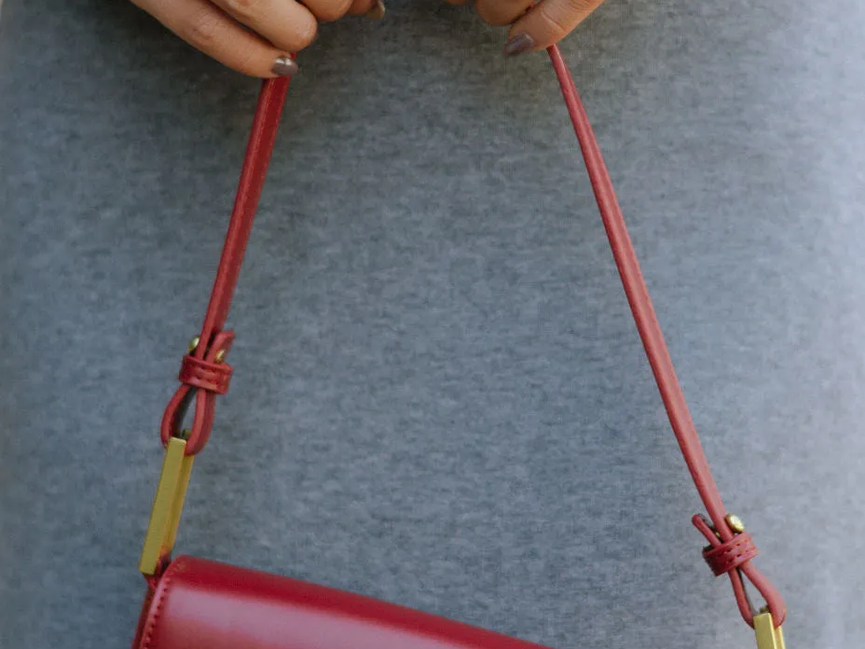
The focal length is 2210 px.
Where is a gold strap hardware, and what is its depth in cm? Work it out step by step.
Pixel: (167, 505)
Endpoints: (149, 576), (183, 436)
Size in pixels = √((183 - 149)² + (576 - 436)²) = 144 px
Real size ≈ 4.5 cm
Depth = focal length × real size / size in pixels = 2210 × 4.5 / 144 = 69.1 cm
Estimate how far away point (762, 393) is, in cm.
72.0
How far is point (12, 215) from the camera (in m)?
0.731
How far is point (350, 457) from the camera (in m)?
0.718
